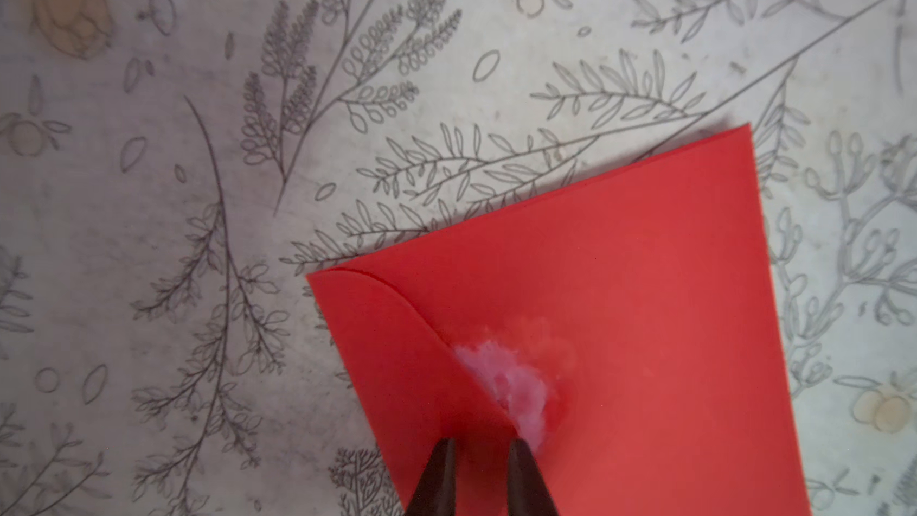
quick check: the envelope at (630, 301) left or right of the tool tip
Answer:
Right
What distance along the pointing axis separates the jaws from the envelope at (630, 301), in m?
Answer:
0.012 m
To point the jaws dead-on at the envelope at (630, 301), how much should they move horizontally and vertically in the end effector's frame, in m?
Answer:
Right: 0.034 m, up: 0.036 m
